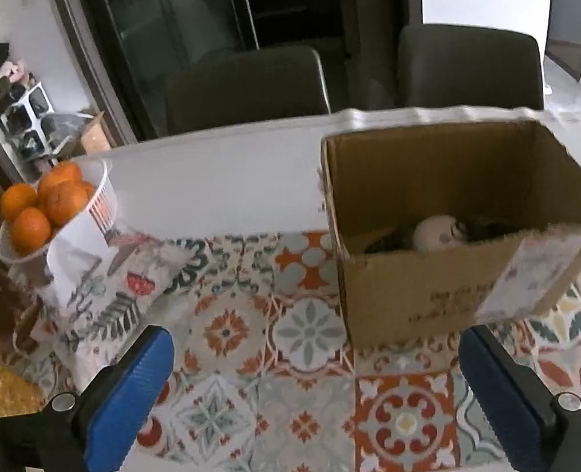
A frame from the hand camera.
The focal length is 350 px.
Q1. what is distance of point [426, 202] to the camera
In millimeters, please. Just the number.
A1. 378

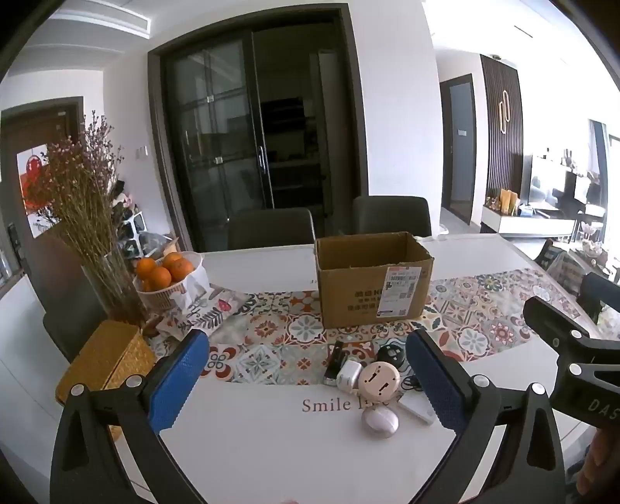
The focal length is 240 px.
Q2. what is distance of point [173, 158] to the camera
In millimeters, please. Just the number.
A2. 1581

